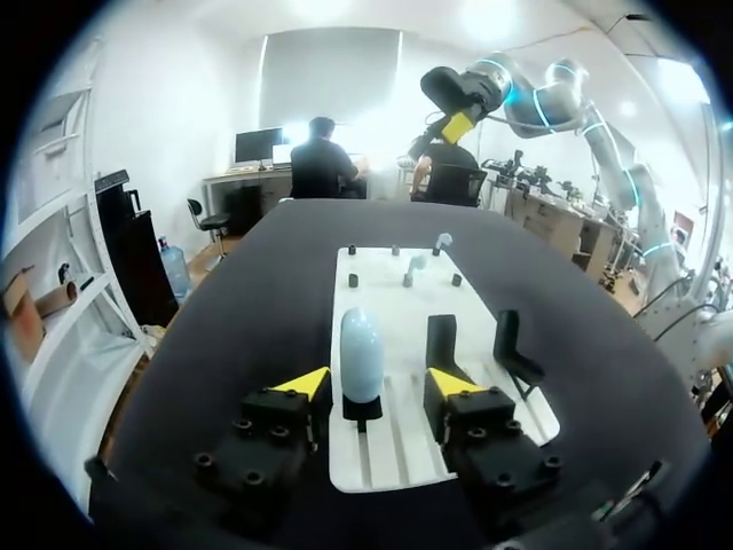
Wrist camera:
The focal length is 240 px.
the spot at (552, 407) camera depth:
0.131 m
the spot at (393, 218) depth from viewpoint:
0.514 m
farther from viewpoint the spot at (376, 383) vs the spot at (427, 218):
the spot at (427, 218)
sensor-to-spot at (550, 146) distance:
2.156 m
nearest pick (the spot at (385, 252), the spot at (363, 154)):
the spot at (385, 252)
estimated 3D distance, the spot at (427, 218) to the spot at (363, 154):
1.950 m
point-to-point distance the spot at (393, 218)–the spot at (552, 407):
0.460 m
distance from the spot at (376, 383) to the spot at (385, 252):
0.245 m
